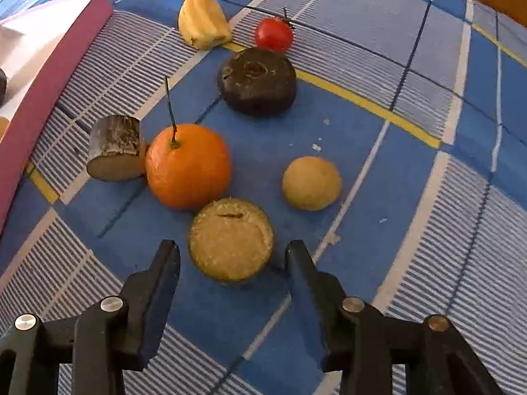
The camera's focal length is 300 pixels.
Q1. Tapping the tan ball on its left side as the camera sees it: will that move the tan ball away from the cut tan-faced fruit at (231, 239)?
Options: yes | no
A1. yes

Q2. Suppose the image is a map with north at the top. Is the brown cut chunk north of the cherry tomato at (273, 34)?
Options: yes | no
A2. no

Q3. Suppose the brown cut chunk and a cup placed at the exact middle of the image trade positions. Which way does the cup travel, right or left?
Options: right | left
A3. left

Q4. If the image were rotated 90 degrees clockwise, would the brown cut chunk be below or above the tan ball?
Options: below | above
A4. above

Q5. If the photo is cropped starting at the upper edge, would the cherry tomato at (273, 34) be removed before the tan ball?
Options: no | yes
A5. yes

